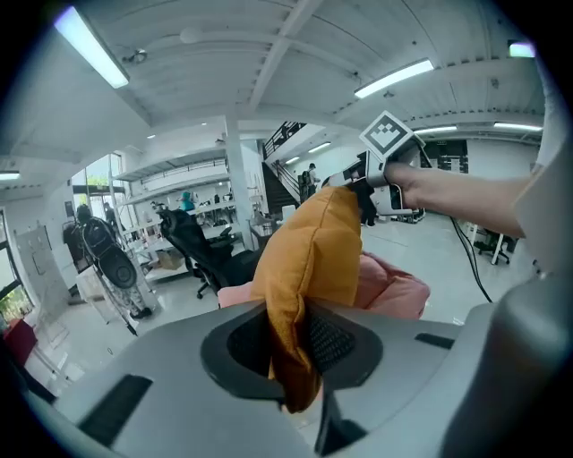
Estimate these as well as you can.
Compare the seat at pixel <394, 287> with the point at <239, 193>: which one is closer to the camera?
It's the seat at pixel <394, 287>.
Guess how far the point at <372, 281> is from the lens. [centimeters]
Somewhere near 32.7 centimeters.
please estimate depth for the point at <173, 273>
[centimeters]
The point at <173, 273> sits about 171.9 centimeters away.
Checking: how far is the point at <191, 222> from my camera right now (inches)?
The point at <191, 222> sits about 40.2 inches away.
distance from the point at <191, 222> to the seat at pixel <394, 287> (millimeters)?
Just about 1342 millimeters.
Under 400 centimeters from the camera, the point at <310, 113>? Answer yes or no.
Yes
